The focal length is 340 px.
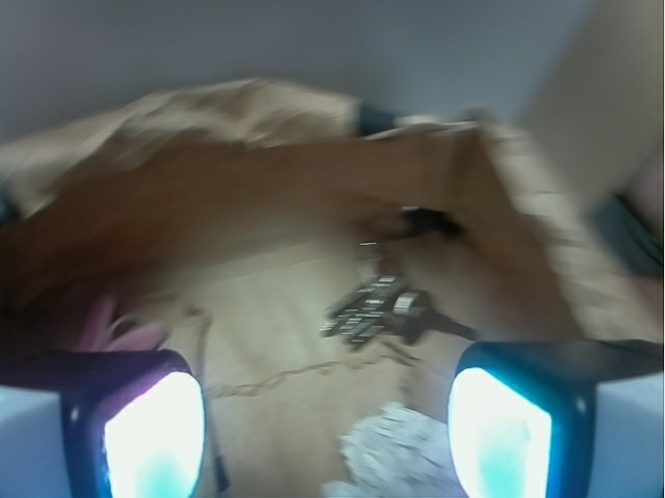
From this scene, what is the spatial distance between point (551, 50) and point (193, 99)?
0.199 metres

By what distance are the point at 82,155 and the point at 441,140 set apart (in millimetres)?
124

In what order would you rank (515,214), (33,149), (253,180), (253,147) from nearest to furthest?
1. (33,149)
2. (515,214)
3. (253,147)
4. (253,180)

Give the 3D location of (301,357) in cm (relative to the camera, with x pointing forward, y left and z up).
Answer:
(18.3, 0.8, -5.5)

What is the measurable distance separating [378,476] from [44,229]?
175mm

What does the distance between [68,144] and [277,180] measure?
10.2 cm

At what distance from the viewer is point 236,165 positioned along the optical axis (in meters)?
0.171

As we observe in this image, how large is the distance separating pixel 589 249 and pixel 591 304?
18 millimetres

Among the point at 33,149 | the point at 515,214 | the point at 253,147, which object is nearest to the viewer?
the point at 33,149

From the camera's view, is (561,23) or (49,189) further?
(561,23)

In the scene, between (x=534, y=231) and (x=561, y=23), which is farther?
(x=561, y=23)

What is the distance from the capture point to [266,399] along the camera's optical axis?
17.0cm

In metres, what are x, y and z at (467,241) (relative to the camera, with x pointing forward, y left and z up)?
(0.200, -0.089, 0.008)

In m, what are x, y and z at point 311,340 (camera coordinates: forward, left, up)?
(0.189, 0.003, -0.048)

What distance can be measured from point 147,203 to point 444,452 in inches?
7.17

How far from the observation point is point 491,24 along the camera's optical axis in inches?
6.43

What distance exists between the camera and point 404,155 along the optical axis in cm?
13.9

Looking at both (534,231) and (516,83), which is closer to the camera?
(534,231)

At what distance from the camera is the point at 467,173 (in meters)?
0.139

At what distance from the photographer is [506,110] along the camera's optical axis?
214 mm

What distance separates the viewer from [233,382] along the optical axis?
0.562 feet

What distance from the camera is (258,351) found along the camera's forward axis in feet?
0.595

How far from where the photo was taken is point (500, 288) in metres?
0.193
